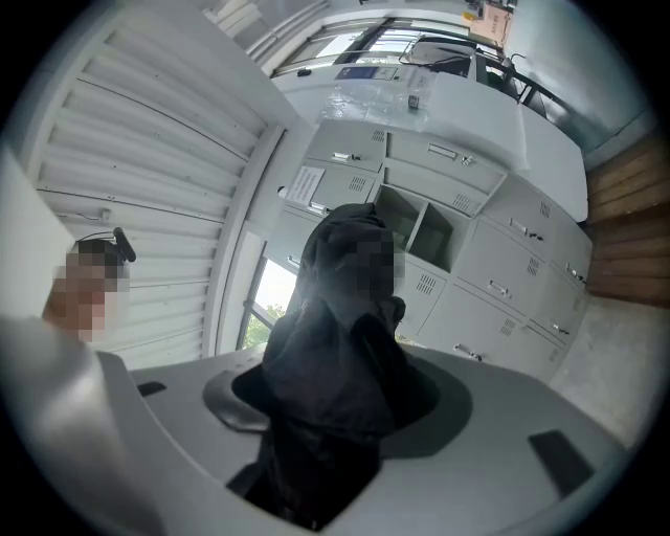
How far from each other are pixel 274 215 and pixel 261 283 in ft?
2.875

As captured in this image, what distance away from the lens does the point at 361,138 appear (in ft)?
2.204

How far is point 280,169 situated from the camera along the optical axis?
55.65 inches

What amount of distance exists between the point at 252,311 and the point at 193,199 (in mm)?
1414

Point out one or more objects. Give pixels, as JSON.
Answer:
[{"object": "folded black umbrella", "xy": [345, 314]}]

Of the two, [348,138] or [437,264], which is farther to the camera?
[437,264]

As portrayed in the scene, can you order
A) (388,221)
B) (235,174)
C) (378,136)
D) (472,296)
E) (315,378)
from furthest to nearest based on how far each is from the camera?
(235,174) > (388,221) > (378,136) > (472,296) > (315,378)

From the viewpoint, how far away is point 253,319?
1.909 m

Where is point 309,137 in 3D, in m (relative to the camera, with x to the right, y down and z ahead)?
(-0.250, -1.267, 1.305)

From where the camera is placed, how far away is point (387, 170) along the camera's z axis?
567 mm

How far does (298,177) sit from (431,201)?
0.675m

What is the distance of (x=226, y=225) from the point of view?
1485mm

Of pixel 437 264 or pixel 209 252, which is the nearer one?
pixel 437 264

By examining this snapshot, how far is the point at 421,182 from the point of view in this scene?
53.3cm

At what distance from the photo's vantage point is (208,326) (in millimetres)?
1650

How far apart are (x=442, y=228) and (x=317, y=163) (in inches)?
31.77

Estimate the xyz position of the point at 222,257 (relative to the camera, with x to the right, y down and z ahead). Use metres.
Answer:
(-1.216, -0.092, 1.503)

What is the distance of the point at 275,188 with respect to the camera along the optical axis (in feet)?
4.677
